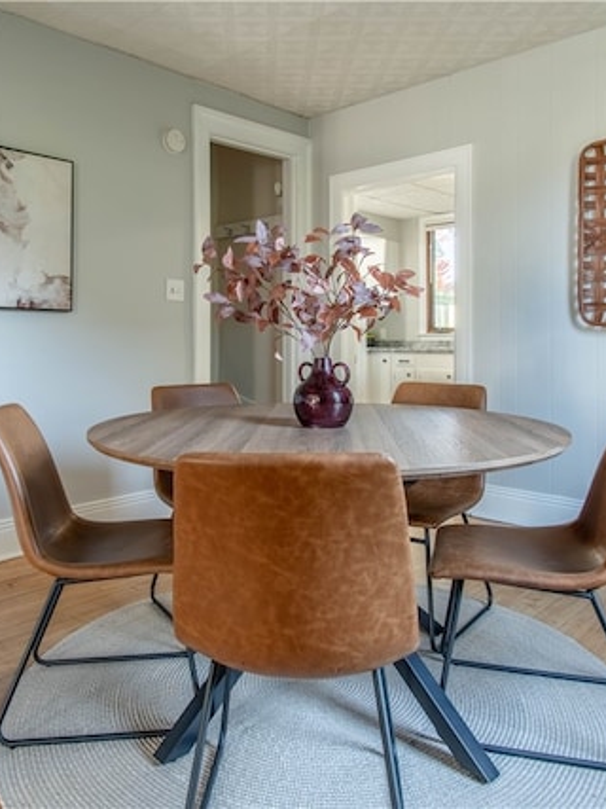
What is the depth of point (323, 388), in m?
1.746
